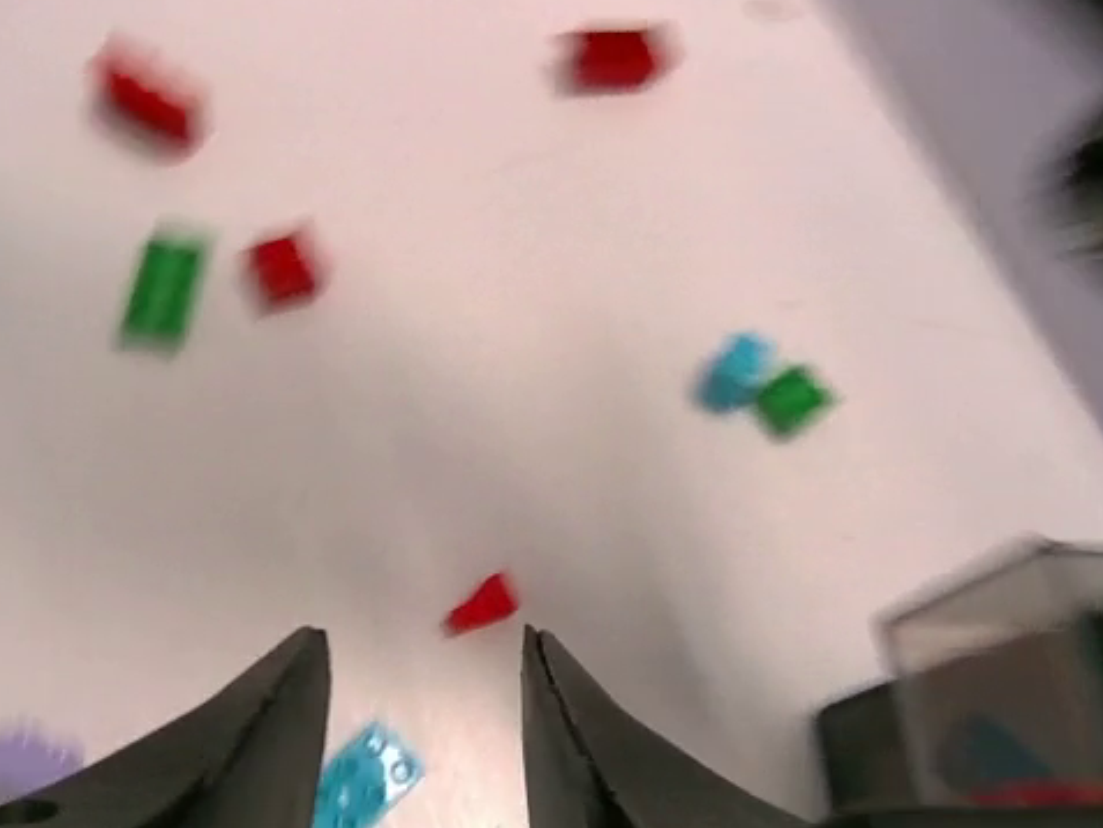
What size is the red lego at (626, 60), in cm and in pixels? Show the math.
True size: about 6.4 cm
Endpoints: (569, 60), (667, 60)
Size in the image = 667 - 569 = 98 px
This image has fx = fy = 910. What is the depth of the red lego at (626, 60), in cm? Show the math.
Distance = focal length * true size / size in the image = 910 * 6.4 / 98 = 59.4 cm
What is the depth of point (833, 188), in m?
0.59
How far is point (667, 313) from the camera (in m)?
0.53
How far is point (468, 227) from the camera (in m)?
0.52
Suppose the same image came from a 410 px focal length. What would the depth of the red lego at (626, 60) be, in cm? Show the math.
Distance = focal length * true size / size in the image = 410 * 6.4 / 98 = 26.8 cm
